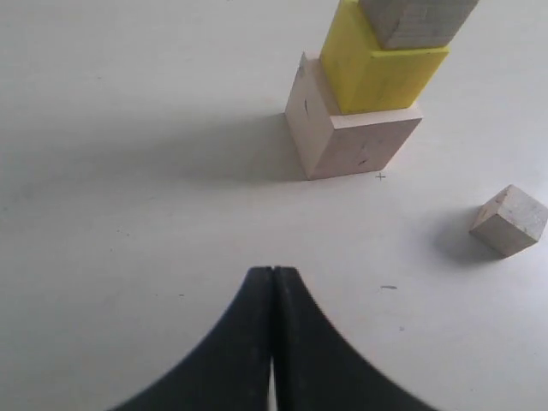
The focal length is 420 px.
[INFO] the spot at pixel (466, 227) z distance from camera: 387 mm.
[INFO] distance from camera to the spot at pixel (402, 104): 332 mm.
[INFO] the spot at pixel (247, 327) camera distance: 84 mm.
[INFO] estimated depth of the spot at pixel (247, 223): 346 mm.
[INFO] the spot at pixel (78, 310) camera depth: 289 mm.
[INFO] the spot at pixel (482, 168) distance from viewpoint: 429 mm.
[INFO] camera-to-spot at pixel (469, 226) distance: 389 mm.
